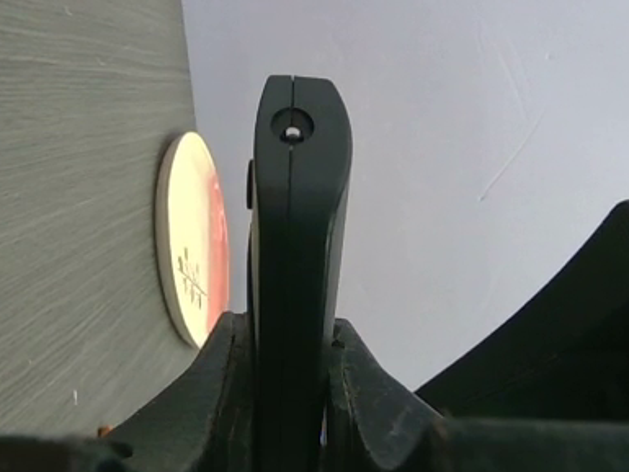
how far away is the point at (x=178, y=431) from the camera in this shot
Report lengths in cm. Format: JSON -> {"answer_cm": 7.9}
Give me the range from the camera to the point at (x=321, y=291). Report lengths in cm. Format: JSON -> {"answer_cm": 9.1}
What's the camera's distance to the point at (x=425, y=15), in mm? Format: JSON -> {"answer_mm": 689}
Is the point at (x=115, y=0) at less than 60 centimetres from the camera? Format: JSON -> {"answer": true}
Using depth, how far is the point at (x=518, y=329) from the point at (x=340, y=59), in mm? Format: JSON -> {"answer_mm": 584}
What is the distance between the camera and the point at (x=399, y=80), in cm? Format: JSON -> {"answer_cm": 70.5}
